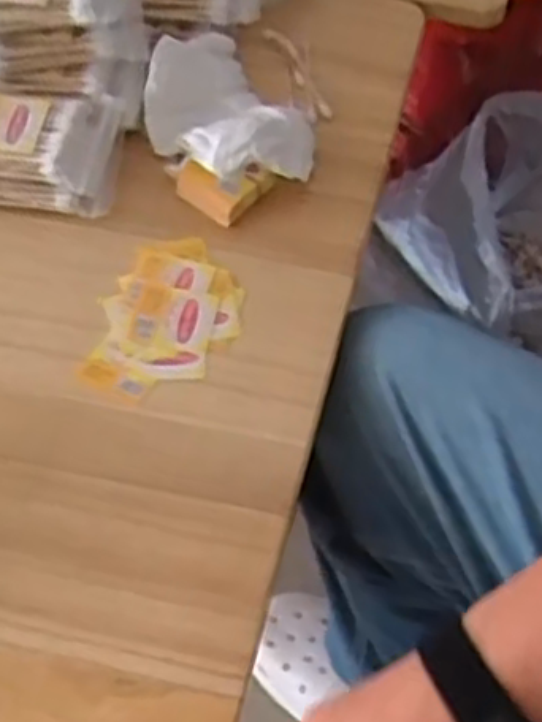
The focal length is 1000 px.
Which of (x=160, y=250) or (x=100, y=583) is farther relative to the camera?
(x=160, y=250)

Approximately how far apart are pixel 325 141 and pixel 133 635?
32.3 cm

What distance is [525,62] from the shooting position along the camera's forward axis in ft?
3.706

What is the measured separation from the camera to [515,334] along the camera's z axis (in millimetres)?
962

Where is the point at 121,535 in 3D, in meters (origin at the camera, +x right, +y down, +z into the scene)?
(-0.074, 0.087, 0.495)

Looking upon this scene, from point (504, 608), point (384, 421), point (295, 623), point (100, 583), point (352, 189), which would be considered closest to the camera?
point (504, 608)

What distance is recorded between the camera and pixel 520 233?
1038 millimetres

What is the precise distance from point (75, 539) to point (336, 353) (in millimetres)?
169

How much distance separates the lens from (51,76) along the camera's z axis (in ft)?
2.008

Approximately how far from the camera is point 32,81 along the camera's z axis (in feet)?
2.011

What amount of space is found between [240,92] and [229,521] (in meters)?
0.278

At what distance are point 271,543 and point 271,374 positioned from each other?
9.6 centimetres

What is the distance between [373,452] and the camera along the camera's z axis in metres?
0.550

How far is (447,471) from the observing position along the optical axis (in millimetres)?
524

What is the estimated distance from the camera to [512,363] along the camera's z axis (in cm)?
53.1

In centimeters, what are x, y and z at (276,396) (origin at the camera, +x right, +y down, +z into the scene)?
(0.3, 1.9, 53.2)

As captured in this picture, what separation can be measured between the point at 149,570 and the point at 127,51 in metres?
0.305

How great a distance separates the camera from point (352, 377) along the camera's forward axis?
56.1cm

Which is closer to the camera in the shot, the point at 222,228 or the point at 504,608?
the point at 504,608

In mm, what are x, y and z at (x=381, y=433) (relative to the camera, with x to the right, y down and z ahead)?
(61, 40, 548)

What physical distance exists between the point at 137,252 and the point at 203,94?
113 mm

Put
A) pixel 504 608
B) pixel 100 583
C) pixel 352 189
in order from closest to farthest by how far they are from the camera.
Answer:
pixel 504 608, pixel 100 583, pixel 352 189

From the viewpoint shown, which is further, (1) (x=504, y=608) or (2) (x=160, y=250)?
(2) (x=160, y=250)
